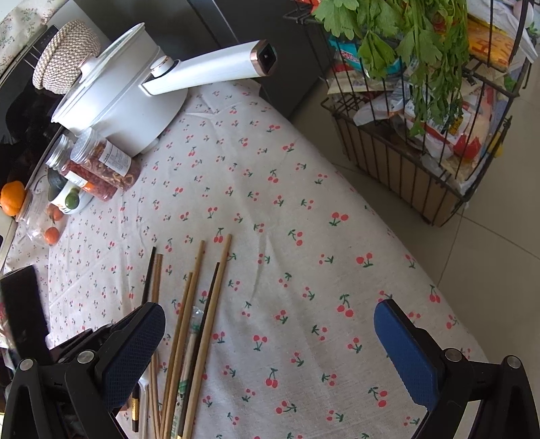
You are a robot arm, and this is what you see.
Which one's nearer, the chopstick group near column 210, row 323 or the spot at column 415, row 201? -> the chopstick group near column 210, row 323
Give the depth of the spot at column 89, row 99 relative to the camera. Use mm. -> approx. 259 mm
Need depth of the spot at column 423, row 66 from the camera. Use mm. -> approx. 125 mm
